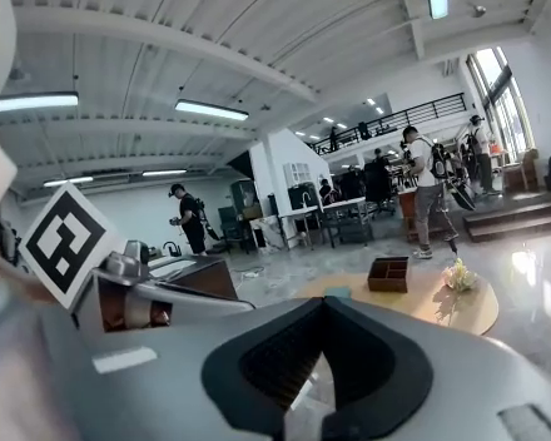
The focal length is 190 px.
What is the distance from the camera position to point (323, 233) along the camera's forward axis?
149.66 inches

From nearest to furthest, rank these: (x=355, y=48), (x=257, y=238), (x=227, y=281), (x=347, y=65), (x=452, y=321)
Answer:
(x=452, y=321), (x=227, y=281), (x=355, y=48), (x=347, y=65), (x=257, y=238)

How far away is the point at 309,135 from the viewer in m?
4.78

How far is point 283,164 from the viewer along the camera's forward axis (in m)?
4.46

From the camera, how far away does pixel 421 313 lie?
0.53 meters

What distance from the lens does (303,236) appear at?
4.04 meters

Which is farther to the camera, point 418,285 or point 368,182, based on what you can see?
point 368,182

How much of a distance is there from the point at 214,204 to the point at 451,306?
5556 mm

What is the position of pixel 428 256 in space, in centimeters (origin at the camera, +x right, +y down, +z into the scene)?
(168.3, 44.6, 164.8)

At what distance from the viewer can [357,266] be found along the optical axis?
2.19 m

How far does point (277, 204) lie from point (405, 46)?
3.87m

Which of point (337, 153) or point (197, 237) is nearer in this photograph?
point (197, 237)

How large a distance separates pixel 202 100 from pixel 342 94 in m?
2.35

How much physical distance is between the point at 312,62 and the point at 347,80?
2.749ft

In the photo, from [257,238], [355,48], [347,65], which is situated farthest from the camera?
[257,238]

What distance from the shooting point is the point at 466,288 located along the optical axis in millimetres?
484

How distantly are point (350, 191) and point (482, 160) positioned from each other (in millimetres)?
2728

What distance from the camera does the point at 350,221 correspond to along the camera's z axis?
3169 mm

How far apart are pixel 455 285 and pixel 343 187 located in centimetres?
359.9

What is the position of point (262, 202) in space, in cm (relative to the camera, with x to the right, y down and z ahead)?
(-34.4, -46.3, 489.2)

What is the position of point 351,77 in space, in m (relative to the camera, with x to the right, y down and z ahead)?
(1.157, -2.429, 2.461)

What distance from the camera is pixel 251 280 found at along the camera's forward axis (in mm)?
2894

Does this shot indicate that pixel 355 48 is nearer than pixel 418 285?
No
